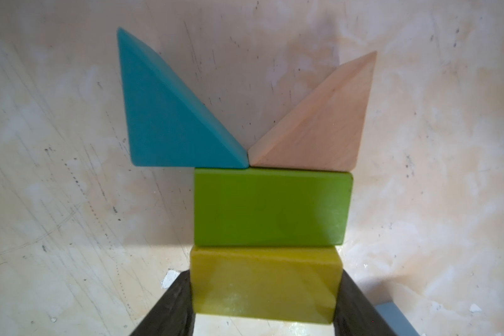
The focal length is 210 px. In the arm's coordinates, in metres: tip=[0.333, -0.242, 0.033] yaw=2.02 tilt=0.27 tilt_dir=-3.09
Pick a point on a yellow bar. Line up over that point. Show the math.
Yellow bar: at (264, 266)
Spot straight below the gripper: (258, 282)
Offset right in the picture ≈ 0.001 m
Offset up in the picture ≈ 0.018 m
Picture right, in the arm's axes = (cos(yaw), sin(yaw)) = (cos(2.02), sin(2.02)) = (-0.434, 0.901)
Picture up, in the arm's axes = (-sin(yaw), cos(yaw)) = (-0.901, -0.434)
Move = offset right × picture right + offset up × picture up = 0.001 × (-0.434, 0.901) + 0.018 × (-0.901, -0.434) = (-0.017, -0.007) m
New position = tip + move = (0.333, -0.242) + (-0.017, -0.007) = (0.316, -0.249) m
Length of the move = √((-0.017)² + (-0.007)²) = 0.018 m
Lined up before the move (within 0.02 m)? 0.018 < 0.02, so yes
